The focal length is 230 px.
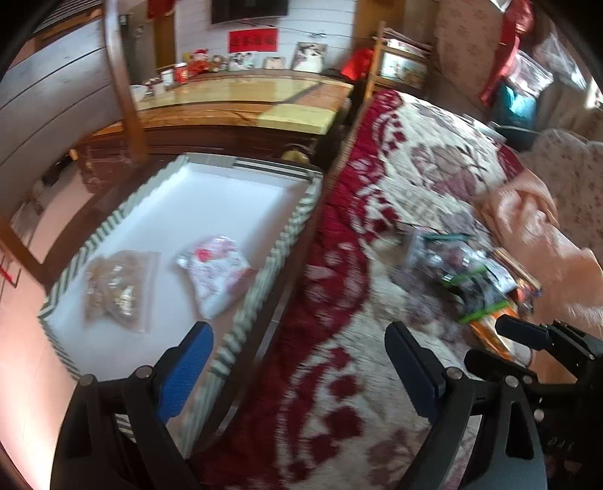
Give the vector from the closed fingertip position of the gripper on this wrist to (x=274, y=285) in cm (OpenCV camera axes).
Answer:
(-2.2, -1.1, 8.1)

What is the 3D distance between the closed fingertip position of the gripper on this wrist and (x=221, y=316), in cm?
8.8

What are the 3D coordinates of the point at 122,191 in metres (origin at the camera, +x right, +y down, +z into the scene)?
(-0.314, -0.122, 0.311)

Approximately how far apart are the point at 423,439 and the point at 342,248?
223mm

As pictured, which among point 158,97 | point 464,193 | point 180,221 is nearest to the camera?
point 180,221

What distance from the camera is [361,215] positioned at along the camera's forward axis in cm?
30.0

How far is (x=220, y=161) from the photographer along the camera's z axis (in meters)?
0.304

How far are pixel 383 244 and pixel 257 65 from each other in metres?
2.059

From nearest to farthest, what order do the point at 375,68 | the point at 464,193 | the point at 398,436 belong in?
1. the point at 398,436
2. the point at 464,193
3. the point at 375,68

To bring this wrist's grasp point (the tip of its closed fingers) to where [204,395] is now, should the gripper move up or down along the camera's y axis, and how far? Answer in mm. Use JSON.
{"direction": "down", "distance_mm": 52}

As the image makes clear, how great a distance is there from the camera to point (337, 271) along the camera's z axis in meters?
0.245

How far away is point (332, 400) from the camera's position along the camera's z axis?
0.164 meters

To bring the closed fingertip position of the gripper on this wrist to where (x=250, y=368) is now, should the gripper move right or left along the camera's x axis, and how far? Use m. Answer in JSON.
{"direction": "left", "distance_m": 0.037}

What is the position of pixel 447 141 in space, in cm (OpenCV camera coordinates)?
(32.9, -26.2, 38.5)

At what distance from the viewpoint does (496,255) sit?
0.856 ft

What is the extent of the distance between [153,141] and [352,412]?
34.41 inches

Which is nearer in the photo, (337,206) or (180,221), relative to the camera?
(180,221)

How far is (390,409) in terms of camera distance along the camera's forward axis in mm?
156

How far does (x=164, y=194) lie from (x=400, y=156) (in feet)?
1.430

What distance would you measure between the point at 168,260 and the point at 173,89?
1.251 meters

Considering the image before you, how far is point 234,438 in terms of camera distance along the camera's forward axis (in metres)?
0.140

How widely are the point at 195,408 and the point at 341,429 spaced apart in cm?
11.4

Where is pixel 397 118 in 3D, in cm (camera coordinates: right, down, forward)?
(21.9, -31.5, 41.0)

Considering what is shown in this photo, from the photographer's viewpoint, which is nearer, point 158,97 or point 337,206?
point 337,206

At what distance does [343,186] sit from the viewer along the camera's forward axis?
1.171 feet

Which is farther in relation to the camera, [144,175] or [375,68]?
[375,68]

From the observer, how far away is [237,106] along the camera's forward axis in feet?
1.743
